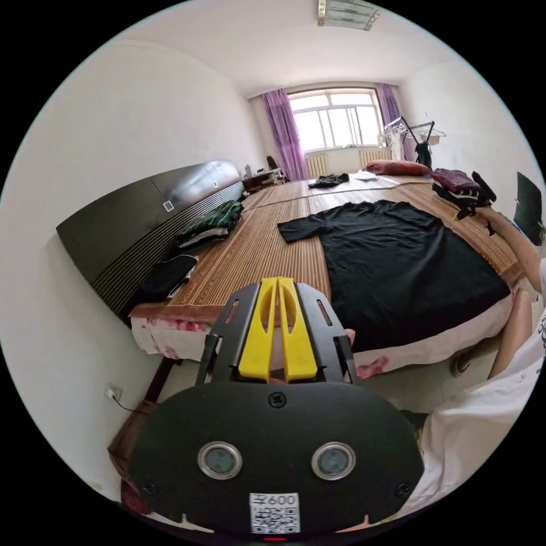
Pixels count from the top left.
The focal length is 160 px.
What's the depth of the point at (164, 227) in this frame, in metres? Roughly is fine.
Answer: About 1.21 metres
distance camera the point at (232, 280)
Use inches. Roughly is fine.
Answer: About 28 inches
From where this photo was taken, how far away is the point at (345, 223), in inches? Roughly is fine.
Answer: About 33 inches
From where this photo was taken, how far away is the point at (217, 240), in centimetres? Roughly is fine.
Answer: About 118 centimetres
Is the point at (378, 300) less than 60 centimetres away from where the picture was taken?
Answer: Yes
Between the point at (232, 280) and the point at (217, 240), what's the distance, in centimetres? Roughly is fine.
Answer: About 61 centimetres
